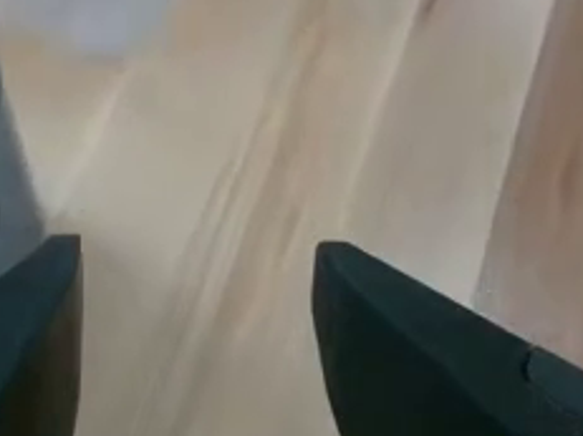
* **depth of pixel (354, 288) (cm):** 9
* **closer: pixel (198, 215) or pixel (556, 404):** pixel (556, 404)
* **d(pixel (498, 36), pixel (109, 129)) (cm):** 14
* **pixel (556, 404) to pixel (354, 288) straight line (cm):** 3
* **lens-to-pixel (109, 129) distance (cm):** 29
